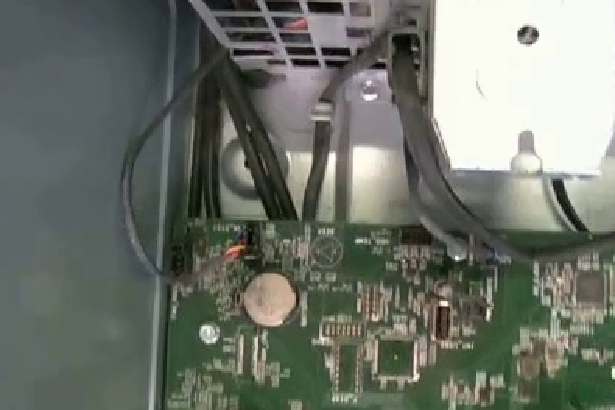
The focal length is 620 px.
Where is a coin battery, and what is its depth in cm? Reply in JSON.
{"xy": [270, 298], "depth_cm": 23.3}
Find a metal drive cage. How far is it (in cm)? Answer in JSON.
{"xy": [523, 44], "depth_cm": 16.0}
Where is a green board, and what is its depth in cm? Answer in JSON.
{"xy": [399, 356], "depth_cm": 23.7}
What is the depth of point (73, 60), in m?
0.17
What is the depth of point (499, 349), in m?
0.24
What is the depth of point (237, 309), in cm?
23.8
